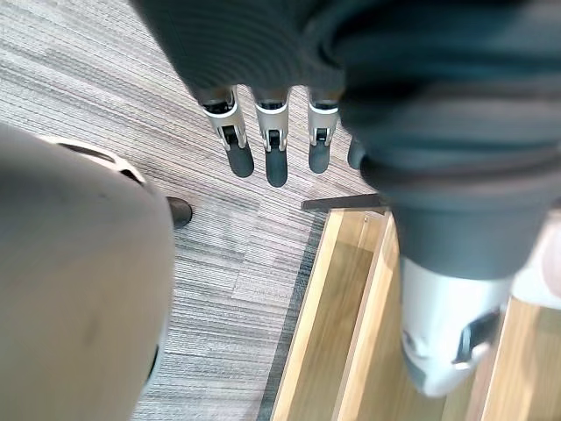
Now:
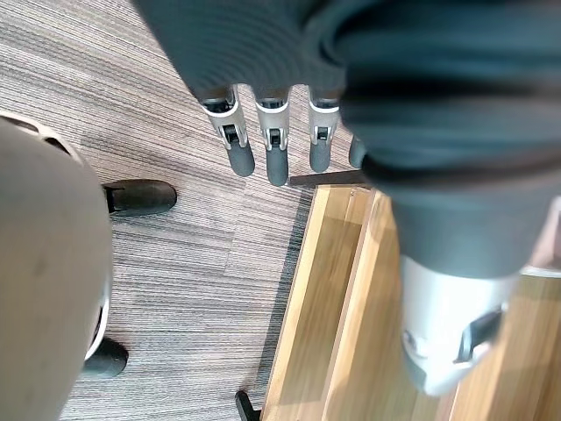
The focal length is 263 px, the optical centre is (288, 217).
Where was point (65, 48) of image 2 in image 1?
[103, 74]
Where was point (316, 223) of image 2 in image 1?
[328, 247]
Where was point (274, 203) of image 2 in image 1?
[287, 226]
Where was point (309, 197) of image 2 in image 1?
[322, 222]
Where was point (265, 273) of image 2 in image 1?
[273, 298]
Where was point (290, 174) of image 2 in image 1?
[304, 197]
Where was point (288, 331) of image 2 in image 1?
[294, 362]
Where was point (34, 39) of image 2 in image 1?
[76, 65]
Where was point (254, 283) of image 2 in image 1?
[262, 308]
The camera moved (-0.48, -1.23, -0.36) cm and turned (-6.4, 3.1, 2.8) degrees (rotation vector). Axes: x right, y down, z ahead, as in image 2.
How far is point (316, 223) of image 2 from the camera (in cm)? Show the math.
In image 1: (328, 247)
Lens distortion: small
With the camera's turn undone = (328, 247) rotated by (6.4, -3.1, -2.8) degrees = (314, 216)
Disparity in y = 216 - 223 = -7 px, too small to triangulate
Estimated depth ≈ 54.6 cm
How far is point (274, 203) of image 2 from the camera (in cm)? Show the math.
In image 1: (287, 226)
Lens distortion: small
With the camera's turn undone = (287, 226) rotated by (6.4, -3.1, -2.8) degrees = (272, 197)
Disparity in y = 197 - 203 = -6 px, too small to triangulate
Estimated depth ≈ 60.4 cm
